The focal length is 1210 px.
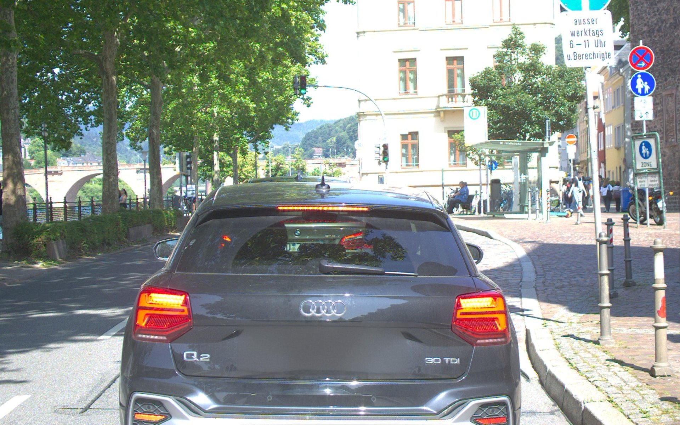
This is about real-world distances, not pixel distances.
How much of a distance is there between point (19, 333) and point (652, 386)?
7390 mm

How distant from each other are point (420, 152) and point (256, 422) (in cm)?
6451

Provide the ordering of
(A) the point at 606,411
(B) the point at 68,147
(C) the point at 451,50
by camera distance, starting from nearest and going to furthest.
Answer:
(A) the point at 606,411 → (B) the point at 68,147 → (C) the point at 451,50

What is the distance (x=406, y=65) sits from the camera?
68919 mm

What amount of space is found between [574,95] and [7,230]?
20.9m

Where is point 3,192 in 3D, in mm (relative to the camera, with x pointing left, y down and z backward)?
(8977, -427, -32575)

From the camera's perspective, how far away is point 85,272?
23114 mm

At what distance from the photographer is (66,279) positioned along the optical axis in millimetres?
21548

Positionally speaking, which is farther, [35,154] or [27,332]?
[35,154]

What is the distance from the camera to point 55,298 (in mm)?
17617

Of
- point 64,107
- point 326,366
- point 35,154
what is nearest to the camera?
point 326,366

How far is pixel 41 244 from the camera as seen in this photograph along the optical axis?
87.9 feet

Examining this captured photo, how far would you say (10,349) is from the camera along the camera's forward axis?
1158 centimetres

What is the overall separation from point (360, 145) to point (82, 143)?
23183 mm

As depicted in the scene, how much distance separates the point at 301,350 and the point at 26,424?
3384 mm

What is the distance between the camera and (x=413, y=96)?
226 ft

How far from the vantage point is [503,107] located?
4398cm

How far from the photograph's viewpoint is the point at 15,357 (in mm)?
10929

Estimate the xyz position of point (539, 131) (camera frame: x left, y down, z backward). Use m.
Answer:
(-7.21, -2.73, -43.29)

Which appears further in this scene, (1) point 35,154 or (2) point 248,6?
(2) point 248,6

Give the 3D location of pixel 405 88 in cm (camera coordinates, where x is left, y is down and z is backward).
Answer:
(-386, -677, -6900)

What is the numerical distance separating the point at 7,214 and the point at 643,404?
89.7 feet

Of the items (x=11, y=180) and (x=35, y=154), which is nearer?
(x=35, y=154)
